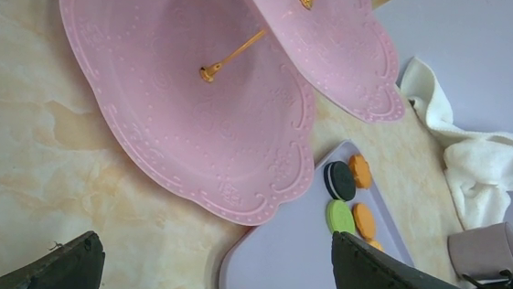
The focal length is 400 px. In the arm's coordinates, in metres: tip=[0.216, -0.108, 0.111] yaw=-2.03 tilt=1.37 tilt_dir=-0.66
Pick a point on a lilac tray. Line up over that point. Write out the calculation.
Lilac tray: at (278, 267)
Going straight down, the gripper lands at: (87, 278)
Gap right in the image ~ 0.163 m
Gap up in the image ~ 0.031 m
Image right, in the arm's axes = (cos(yaw), sin(yaw)) = (cos(-2.03), sin(-2.03)) = (-0.443, -0.896)
Image up, in the arm's axes = (-sin(yaw), cos(yaw)) = (0.896, -0.443)
Move = gap right * image right + gap up * image up = 0.163 * (-0.443, -0.896) + 0.031 * (0.896, -0.443) = (-0.044, -0.160) m
Target = tip + move = (0.216, -0.108) + (-0.044, -0.160) = (0.172, -0.268) m
Distance to move = sqrt((-0.044)**2 + (-0.160)**2) = 0.166 m
Lined up before moving (within 0.02 m)? 0.166 >= 0.02, so no
